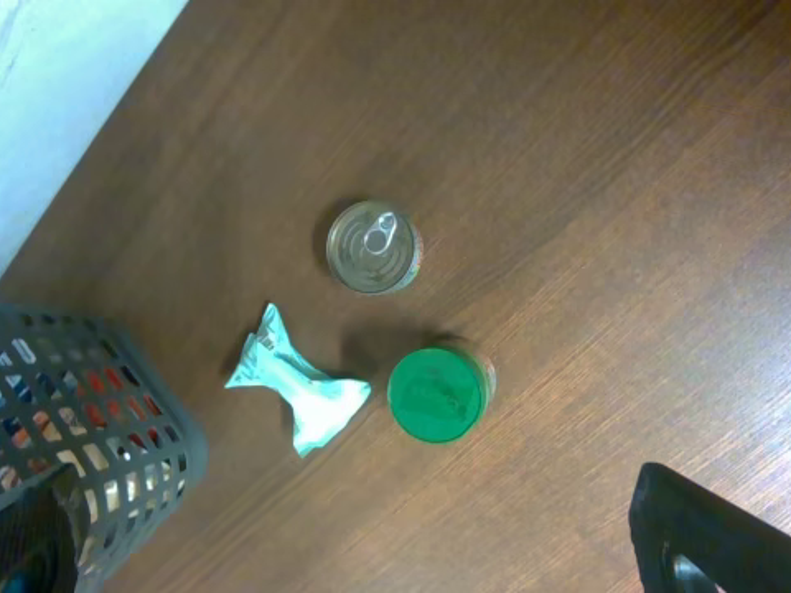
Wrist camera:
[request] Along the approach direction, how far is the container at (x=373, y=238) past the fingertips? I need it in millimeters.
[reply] About 342 mm
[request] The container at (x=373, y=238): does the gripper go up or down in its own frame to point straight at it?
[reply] Down
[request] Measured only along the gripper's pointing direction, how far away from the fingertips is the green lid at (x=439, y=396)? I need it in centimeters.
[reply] About 23.2 cm
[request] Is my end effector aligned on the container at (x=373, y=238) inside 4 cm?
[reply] No
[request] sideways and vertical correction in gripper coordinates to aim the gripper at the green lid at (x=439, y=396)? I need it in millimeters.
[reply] Right 51 mm, down 143 mm
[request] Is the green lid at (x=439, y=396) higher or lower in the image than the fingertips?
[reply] Higher
